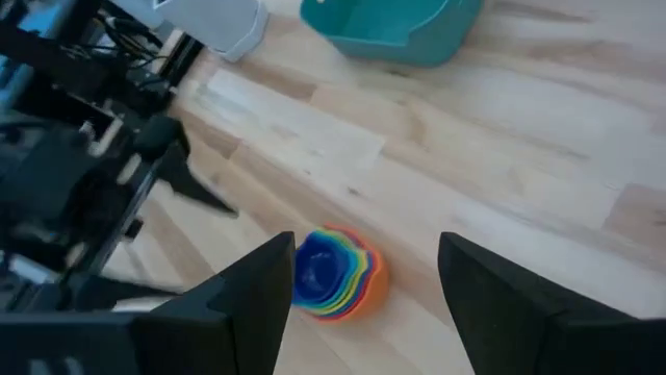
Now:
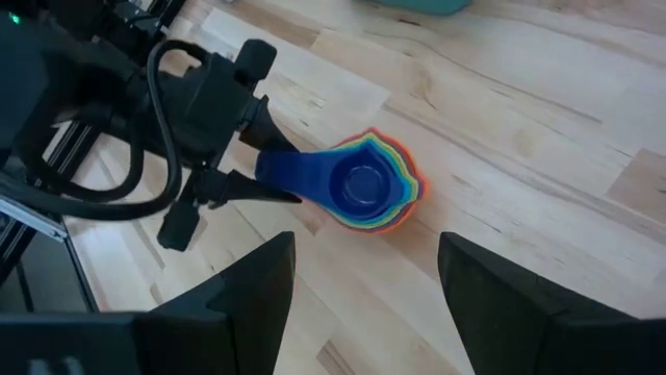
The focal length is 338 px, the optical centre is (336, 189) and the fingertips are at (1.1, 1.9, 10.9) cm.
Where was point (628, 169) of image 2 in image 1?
[618, 203]
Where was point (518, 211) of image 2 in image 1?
[516, 249]
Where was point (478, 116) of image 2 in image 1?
[470, 158]
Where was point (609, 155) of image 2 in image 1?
[598, 190]
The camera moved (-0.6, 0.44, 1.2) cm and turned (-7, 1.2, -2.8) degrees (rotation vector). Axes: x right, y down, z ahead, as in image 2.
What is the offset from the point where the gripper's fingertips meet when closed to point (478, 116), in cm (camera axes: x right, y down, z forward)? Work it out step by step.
Match in image 1: (470, 158)
Lens distortion: small
With the camera's turn undone = (470, 158) rotated by (7, -1.2, 2.8) degrees = (467, 123)
Shift in x = 467 − 478 = -11 px
Pixels from centre = 467 − 336 = 131 px
Depth = (focal length × move right − pixels from centre × move ahead) ÷ shift = (338 × (-0.6) − 131 × 1.2) ÷ (-11) = (-202.8 − 157.2) ÷ (-11) = -360 ÷ (-11) = 32.7 cm
Right of the camera ≈ 13.8 cm
Down from the camera ≈ -7.2 cm
From the fingertips = (right, down, depth) − fingertips = (13.8, -7.2, 32.7) − (1.1, 1.9, 10.9) = (12.7, -9.1, 21.8) cm
Is that point where the fingertips would close? no
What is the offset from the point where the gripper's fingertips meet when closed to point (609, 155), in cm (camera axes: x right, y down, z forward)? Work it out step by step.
Match in image 1: (598, 190)
Lens distortion: small
With the camera's turn undone = (598, 190) rotated by (7, -1.2, 2.8) degrees = (589, 161)
Shift in x = 589 − 609 = -20 px
Pixels from centre = 589 − 336 = 253 px
Depth = (focal length × move right − pixels from centre × move ahead) ÷ shift = (338 × (-0.6) − 253 × 1.2) ÷ (-20) = (-202.8 − 303.6) ÷ (-20) = -506.4 ÷ (-20) = 25.3 cm
Right of the camera ≈ 20.7 cm
Down from the camera ≈ -2.6 cm
From the fingertips = (right, down, depth) − fingertips = (20.7, -2.6, 25.3) − (1.1, 1.9, 10.9) = (19.6, -4.5, 14.4) cm
Is that point where the fingertips would close? no
